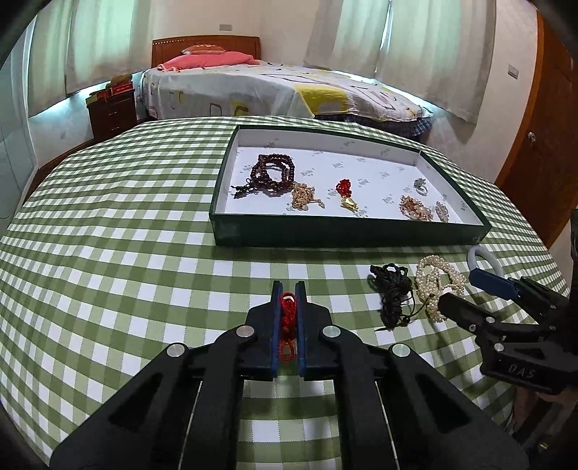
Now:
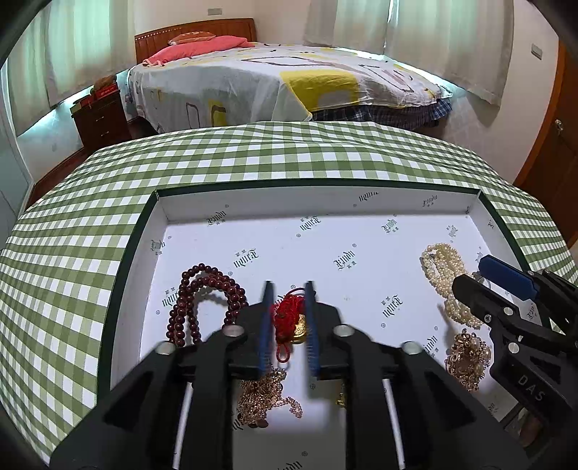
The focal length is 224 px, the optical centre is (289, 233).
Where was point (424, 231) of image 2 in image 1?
[382, 165]
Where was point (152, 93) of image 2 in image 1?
[171, 94]
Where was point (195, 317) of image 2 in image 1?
[264, 174]
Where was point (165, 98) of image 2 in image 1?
[186, 99]
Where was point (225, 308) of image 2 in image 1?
[280, 172]
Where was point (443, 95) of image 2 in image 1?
[424, 114]
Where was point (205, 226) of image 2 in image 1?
[262, 148]
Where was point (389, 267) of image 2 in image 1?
[361, 171]
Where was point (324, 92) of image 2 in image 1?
[323, 102]
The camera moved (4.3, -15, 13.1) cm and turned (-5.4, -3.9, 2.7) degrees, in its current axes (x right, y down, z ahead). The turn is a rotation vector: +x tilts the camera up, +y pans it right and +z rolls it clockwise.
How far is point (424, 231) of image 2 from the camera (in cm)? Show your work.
In image 1: (382, 165)
Lens distortion: too large to triangulate
Depth by eye ≈ 18.1 cm
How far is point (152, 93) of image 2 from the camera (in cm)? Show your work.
In image 1: (171, 94)
Lens distortion: too large to triangulate
Depth by eye ≈ 83.0 cm
